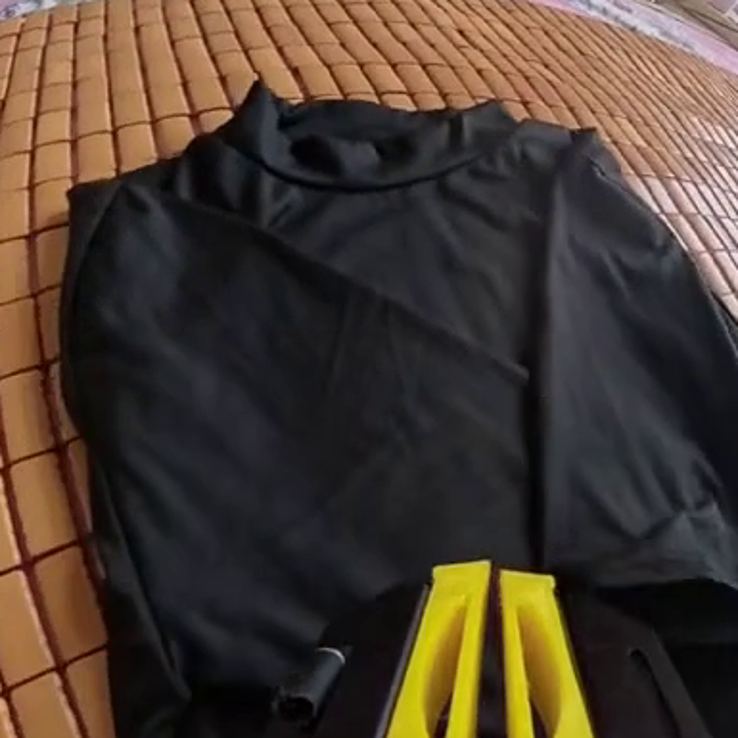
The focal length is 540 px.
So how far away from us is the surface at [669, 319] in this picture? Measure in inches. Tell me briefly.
The distance between the lens and the surface at [669, 319] is 13.6in.
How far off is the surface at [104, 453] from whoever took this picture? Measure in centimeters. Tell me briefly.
The estimated depth of the surface at [104, 453] from the camera is 22.6cm.
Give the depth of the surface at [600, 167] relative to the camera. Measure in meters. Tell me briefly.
The range from the camera to the surface at [600, 167] is 0.412m.
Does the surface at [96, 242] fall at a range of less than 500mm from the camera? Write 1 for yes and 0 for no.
1
